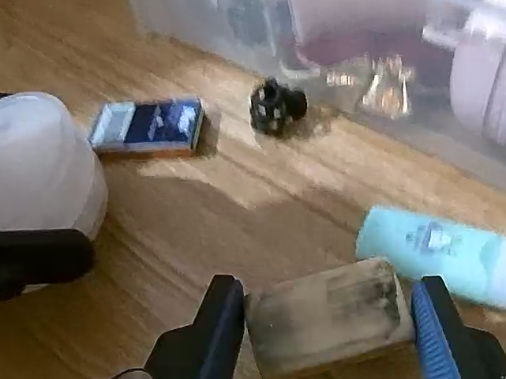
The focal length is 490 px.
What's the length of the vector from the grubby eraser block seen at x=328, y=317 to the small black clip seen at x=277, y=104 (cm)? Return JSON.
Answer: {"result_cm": 9.7}
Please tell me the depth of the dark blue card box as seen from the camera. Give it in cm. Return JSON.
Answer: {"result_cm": 19.0}
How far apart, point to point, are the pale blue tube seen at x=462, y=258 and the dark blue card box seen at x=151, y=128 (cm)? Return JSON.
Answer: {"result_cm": 13.0}
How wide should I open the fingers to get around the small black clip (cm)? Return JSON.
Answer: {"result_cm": 2.2}
